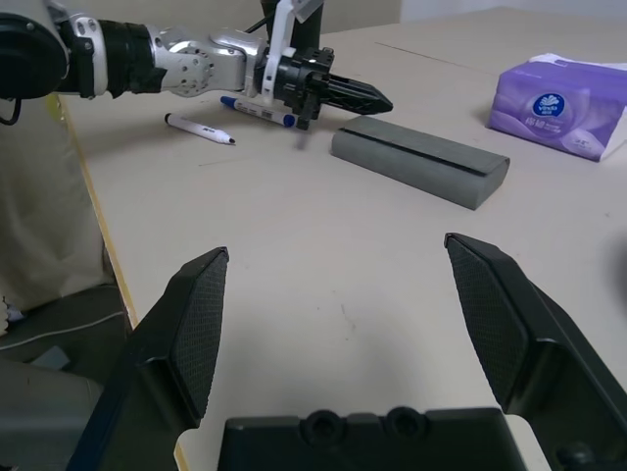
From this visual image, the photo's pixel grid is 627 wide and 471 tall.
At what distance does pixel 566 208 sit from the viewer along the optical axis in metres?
0.322

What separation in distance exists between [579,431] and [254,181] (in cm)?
32.4

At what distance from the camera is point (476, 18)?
0.991 m

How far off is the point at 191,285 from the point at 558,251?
28.0 centimetres

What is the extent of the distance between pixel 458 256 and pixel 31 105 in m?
1.265

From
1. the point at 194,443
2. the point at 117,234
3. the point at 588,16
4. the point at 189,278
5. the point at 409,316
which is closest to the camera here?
the point at 189,278

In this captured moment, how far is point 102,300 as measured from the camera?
52.37 inches

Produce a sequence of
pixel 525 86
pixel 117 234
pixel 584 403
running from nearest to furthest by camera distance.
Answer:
pixel 584 403 → pixel 117 234 → pixel 525 86

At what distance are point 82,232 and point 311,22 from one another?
3.676ft

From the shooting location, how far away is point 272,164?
389mm

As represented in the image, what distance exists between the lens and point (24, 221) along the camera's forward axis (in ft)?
3.790

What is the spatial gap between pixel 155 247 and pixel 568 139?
1.327 ft

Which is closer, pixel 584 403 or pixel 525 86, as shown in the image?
pixel 584 403

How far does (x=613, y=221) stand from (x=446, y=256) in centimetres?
15.2

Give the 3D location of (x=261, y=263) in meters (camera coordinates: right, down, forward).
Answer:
(-0.034, 0.020, 0.275)

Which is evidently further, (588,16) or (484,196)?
(588,16)

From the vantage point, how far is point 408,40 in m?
0.798

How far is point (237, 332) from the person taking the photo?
22.9 centimetres

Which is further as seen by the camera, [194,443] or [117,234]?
[117,234]

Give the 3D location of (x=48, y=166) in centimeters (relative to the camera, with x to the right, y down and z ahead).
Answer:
(-77.0, -20.4, 112.8)

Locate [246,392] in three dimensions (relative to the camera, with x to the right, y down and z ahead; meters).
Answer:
(-0.032, 0.081, 0.199)

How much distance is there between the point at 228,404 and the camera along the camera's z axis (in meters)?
0.193

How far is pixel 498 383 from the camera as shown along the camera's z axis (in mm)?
90
